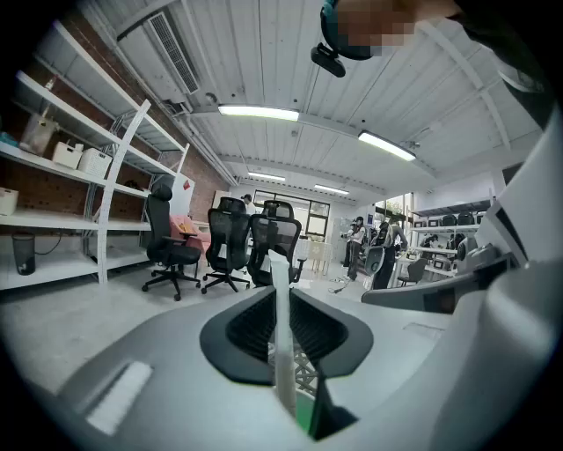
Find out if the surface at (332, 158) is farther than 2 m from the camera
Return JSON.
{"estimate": true}
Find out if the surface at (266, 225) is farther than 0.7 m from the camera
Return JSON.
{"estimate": true}
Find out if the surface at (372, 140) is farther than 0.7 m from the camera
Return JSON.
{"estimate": true}
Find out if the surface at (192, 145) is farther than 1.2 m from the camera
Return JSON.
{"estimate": true}
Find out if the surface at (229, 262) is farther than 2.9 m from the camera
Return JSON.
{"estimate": false}
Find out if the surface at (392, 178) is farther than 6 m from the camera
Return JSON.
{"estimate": false}
